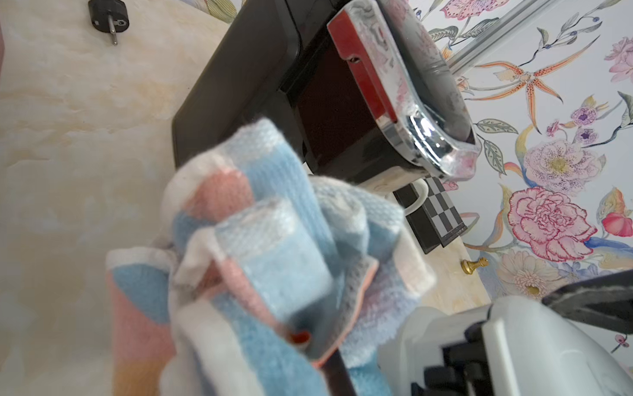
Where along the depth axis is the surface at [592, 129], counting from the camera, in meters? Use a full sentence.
The distance between the lens and the surface at [592, 129] is 0.633 meters.
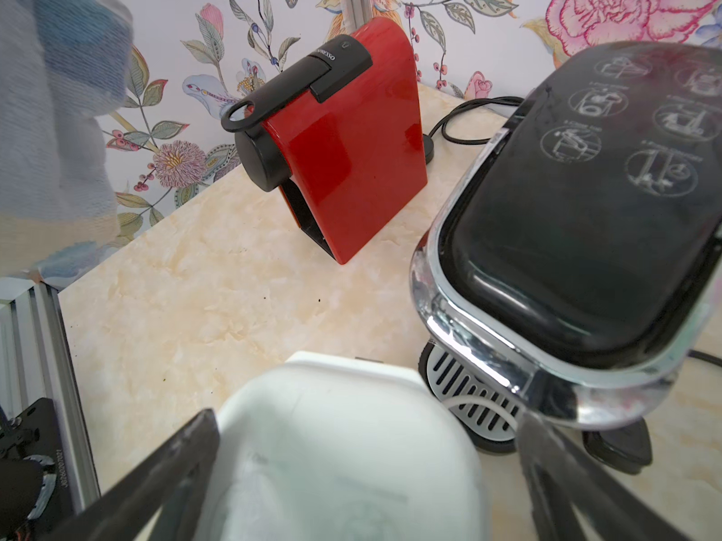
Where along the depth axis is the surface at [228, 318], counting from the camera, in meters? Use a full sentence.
The distance between the lens and the surface at [228, 318] is 0.390 meters.
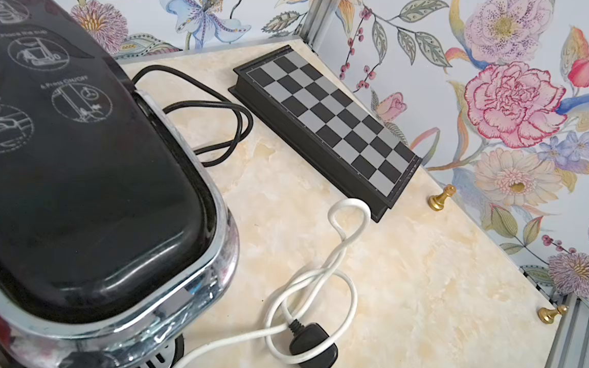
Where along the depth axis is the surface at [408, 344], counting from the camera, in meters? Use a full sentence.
The distance between the lens and the surface at [408, 344] is 0.421 meters.
